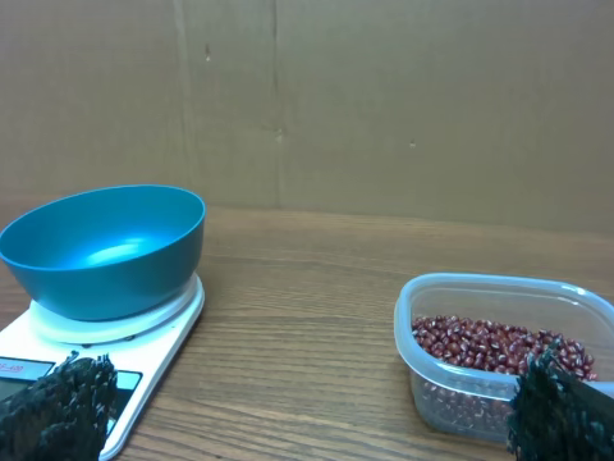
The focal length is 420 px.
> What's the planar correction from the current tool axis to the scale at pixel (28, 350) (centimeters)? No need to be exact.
23cm to the left, then 15cm down
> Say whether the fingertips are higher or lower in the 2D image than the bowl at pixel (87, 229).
lower
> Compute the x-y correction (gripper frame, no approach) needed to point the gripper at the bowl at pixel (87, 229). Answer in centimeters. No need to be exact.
24cm to the left, then 10cm down
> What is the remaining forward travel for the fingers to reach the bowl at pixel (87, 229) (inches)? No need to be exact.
12in
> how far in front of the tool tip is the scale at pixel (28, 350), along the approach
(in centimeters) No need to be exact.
19cm
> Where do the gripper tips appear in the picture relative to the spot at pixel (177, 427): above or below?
above
